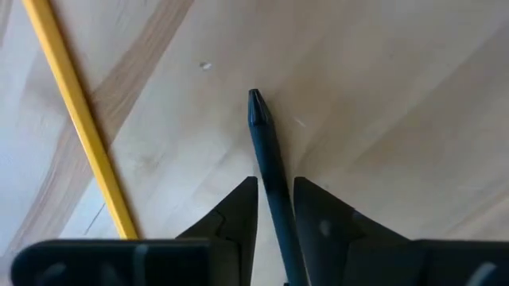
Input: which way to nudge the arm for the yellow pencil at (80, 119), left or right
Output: Left
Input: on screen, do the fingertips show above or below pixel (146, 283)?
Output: Above
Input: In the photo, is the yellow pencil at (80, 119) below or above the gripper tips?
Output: Above
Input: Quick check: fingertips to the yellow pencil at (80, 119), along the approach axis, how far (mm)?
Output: 10 mm
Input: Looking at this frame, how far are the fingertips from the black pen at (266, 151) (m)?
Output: 0.020 m
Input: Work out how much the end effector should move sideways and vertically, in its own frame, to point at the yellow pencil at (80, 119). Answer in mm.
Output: 85 mm left, then 28 mm up
